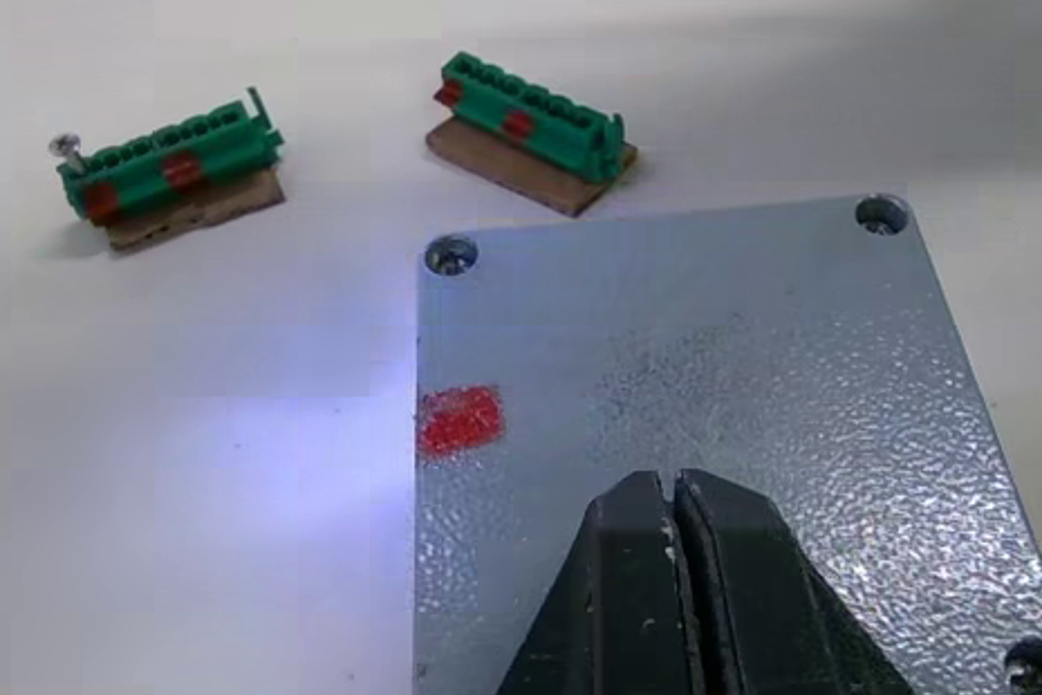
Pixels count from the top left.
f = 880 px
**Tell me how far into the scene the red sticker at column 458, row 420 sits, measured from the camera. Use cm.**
Close to 11.1 cm.

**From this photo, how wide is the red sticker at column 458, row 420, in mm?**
Something like 11 mm.

